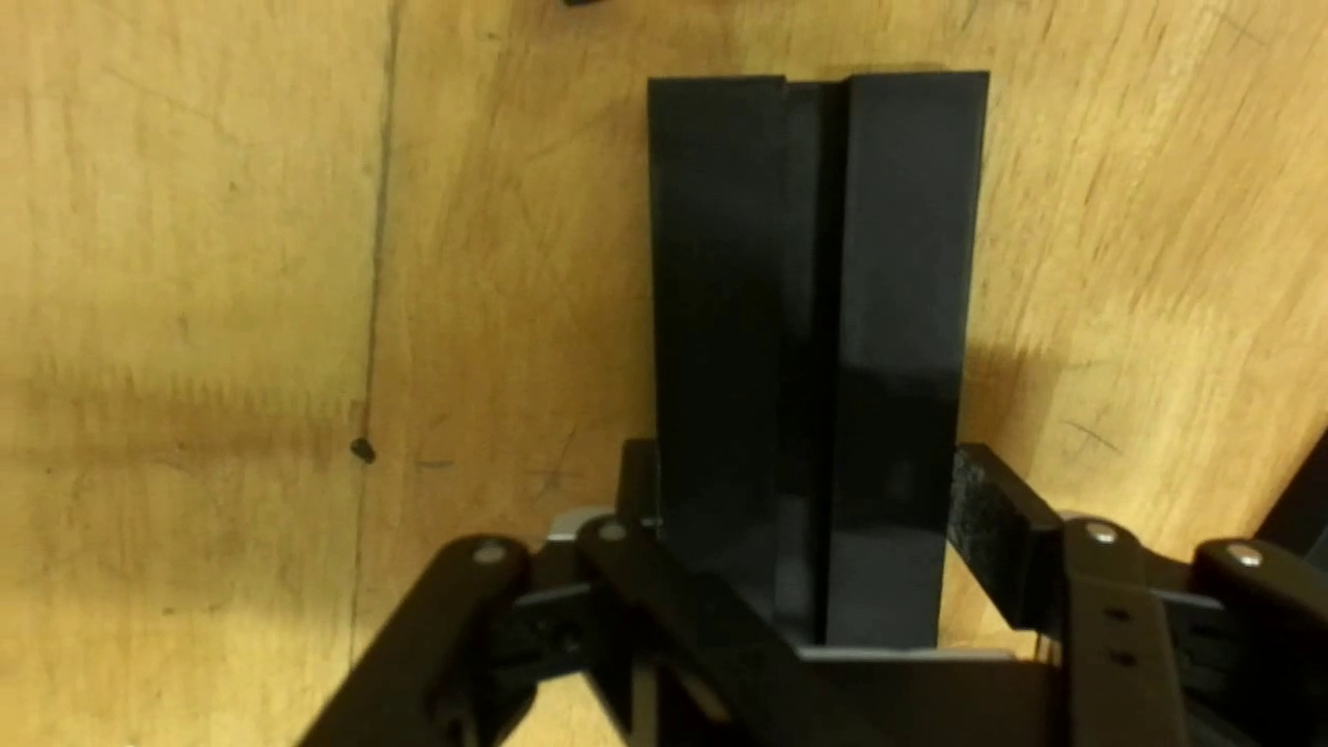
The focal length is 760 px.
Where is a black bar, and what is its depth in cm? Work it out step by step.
Pixel: (915, 112)
Edges: (840, 356), (962, 360)
Apparent span = sqrt((962 - 840)^2 + (360 - 356)^2) = 122 px
Actual span ≈ 2.5 cm
Distance = focal length * actual span / apparent span = 760 * 2.5 / 122 = 15.6 cm
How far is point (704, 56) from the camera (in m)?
0.15
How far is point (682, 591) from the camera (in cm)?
9.9
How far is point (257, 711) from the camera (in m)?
0.19
